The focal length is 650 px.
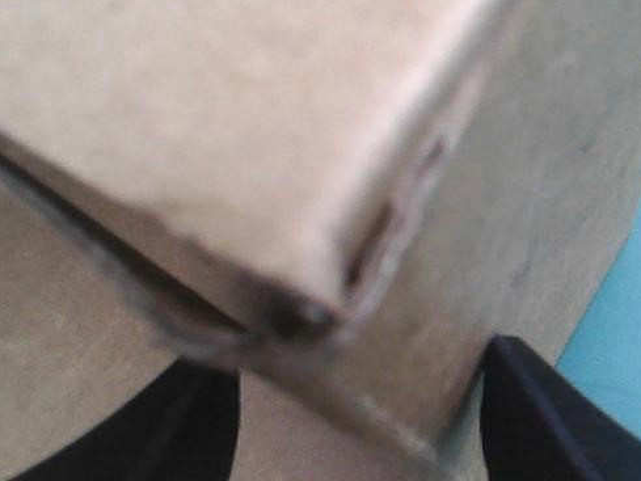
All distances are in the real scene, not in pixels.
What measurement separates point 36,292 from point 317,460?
144 millimetres

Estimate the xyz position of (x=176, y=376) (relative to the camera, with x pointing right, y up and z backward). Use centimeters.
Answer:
(-2.2, -2.1, -10.1)

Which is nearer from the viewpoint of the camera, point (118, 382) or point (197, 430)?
point (197, 430)

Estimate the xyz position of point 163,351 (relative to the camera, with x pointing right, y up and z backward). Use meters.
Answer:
(-0.061, -0.043, -0.258)

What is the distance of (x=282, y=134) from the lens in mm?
63

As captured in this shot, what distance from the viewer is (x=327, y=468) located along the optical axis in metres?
0.23

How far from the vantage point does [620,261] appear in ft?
0.71

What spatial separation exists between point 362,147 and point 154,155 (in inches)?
0.88

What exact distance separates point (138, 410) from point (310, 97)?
2.07 inches

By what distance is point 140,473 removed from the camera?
0.08 metres

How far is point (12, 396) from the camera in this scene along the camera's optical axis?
273mm

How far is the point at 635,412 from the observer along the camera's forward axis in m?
0.20

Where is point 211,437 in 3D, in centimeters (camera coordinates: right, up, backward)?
(-1.7, -3.1, -10.4)

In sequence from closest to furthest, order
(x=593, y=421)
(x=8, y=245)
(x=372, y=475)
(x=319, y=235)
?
1. (x=319, y=235)
2. (x=593, y=421)
3. (x=372, y=475)
4. (x=8, y=245)

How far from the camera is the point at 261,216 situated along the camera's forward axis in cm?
6.2

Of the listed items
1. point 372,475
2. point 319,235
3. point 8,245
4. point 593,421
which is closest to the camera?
point 319,235

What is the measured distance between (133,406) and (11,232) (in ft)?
0.78

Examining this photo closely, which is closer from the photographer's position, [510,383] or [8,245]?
[510,383]

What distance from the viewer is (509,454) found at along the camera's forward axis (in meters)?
0.10

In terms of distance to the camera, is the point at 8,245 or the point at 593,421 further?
the point at 8,245

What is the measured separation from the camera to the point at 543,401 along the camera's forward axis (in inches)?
3.67

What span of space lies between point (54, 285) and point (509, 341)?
22.4 cm

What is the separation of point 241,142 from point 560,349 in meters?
0.16
